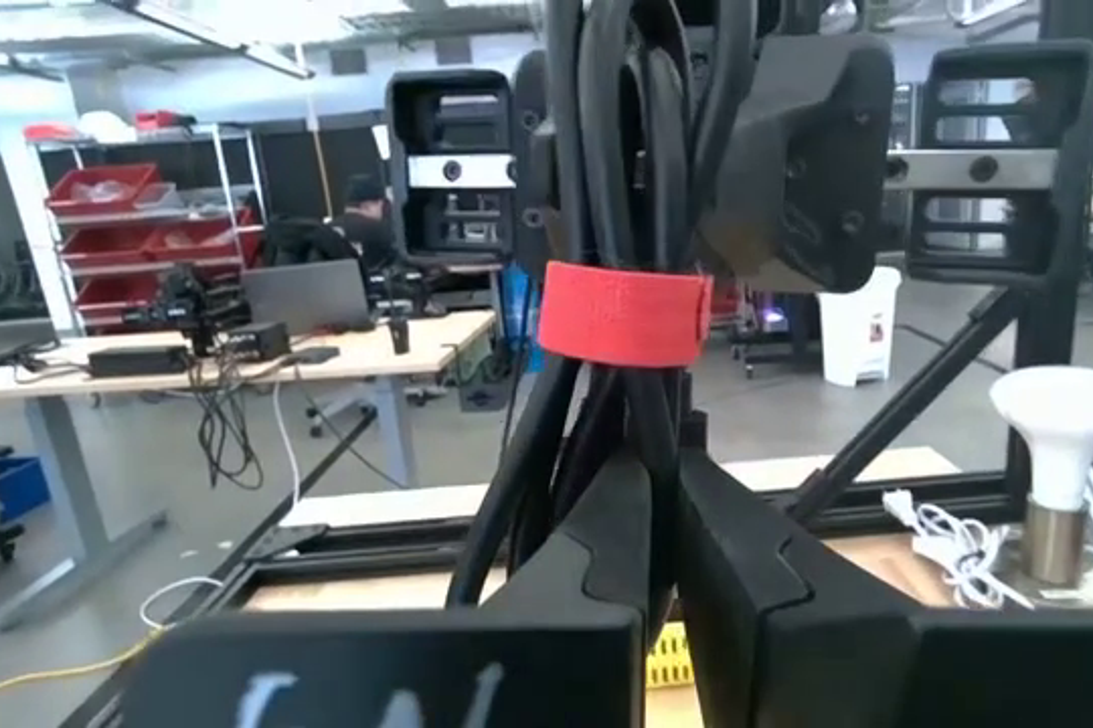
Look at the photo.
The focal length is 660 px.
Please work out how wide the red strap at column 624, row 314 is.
The real width of the red strap at column 624, row 314 is roughly 0.013 m.
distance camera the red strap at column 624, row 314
The camera is separated from the red strap at column 624, row 314 by 0.091 m.
